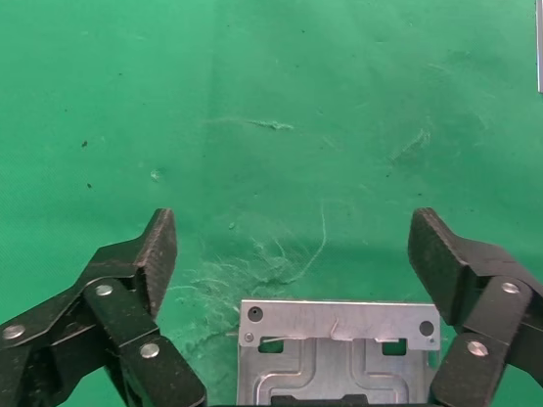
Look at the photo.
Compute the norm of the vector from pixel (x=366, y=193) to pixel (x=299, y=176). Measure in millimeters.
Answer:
41
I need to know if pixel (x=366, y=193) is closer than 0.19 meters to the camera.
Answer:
no
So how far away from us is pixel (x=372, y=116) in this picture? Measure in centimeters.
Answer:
26.1
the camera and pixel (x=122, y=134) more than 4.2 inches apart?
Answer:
yes
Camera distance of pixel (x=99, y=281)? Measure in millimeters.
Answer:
108
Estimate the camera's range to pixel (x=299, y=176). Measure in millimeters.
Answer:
253
